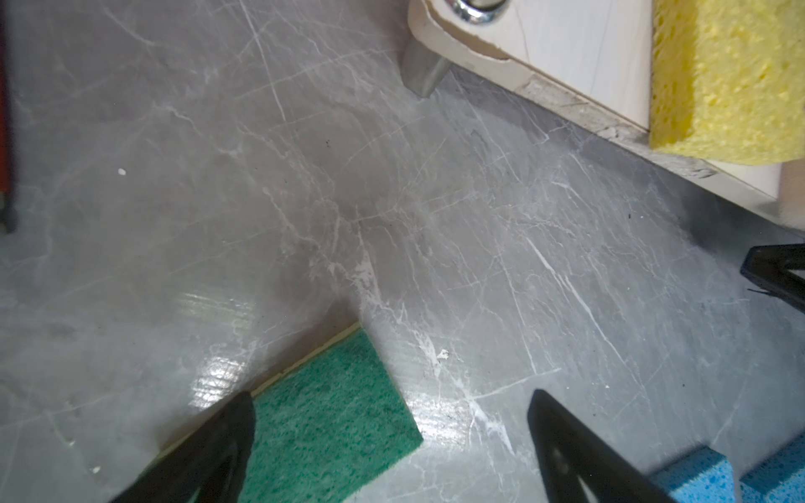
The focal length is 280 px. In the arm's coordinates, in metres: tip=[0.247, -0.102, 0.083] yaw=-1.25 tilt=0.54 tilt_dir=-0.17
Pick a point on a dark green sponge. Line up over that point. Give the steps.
Dark green sponge: pixel (336, 426)
Going straight down, the gripper lands at: (366, 353)
Error right in the image ≈ -0.015 m
Error up in the image ≈ -0.033 m
Image right, in the arm's axes = (cos(yaw), sin(yaw)) = (cos(-1.25), sin(-1.25)) = (0.315, -0.949)
Image up, in the arm's axes = (-sin(yaw), cos(yaw)) = (0.949, 0.315)
Move = error right × image right + error up × image up = -0.015 × (0.315, -0.949) + (-0.033) × (0.949, 0.315) = (-0.036, 0.004) m
Target = tip + move = (0.247, -0.102) + (-0.036, 0.004) = (0.211, -0.098) m
Length of the move = √((-0.036)² + 0.004²) = 0.036 m
Already lined up (within 0.02 m)? 0.036 ≥ 0.02, so no
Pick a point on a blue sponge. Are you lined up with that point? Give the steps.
Blue sponge: pixel (697, 479)
Going straight down, the gripper lands at: (366, 353)
Error right in the image ≈ 0.254 m
Error up in the image ≈ -0.116 m
Image right, in the arm's axes = (cos(yaw), sin(yaw)) = (cos(-1.25), sin(-1.25)) = (0.315, -0.949)
Image up, in the arm's axes = (-sin(yaw), cos(yaw)) = (0.949, 0.315)
Move = error right × image right + error up × image up = 0.254 × (0.315, -0.949) + (-0.116) × (0.949, 0.315) = (-0.030, -0.278) m
Target = tip + move = (0.247, -0.102) + (-0.030, -0.278) = (0.217, -0.380) m
Length of the move = √((-0.030)² + (-0.278)²) = 0.280 m
Lined up (within 0.02 m)? 0.280 ≥ 0.02, so no
